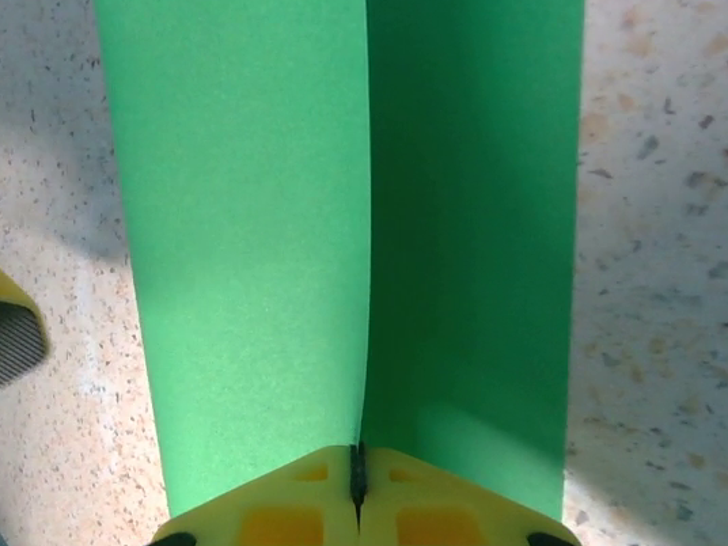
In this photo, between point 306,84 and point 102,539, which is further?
point 102,539

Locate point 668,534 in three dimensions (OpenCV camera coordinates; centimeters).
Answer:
(4.9, 4.2, 8.6)

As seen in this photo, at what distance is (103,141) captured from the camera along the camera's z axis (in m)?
0.186

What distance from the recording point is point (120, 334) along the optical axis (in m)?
0.202

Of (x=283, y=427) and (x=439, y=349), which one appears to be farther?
(x=283, y=427)

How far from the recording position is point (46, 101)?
8.32 inches

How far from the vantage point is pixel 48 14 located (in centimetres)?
19.9

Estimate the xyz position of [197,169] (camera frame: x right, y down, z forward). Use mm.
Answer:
(-47, -29, 149)

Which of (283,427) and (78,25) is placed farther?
(78,25)

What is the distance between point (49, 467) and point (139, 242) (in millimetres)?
186

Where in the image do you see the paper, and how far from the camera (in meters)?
(243, 219), 0.139 meters

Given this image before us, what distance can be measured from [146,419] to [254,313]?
9.0 cm

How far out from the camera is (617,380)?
8.7 centimetres

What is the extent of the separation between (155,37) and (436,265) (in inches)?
4.44

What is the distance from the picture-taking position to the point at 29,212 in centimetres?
24.4

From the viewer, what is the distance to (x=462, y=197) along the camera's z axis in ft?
0.315

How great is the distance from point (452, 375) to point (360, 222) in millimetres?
37

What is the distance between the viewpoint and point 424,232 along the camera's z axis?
4.01 inches
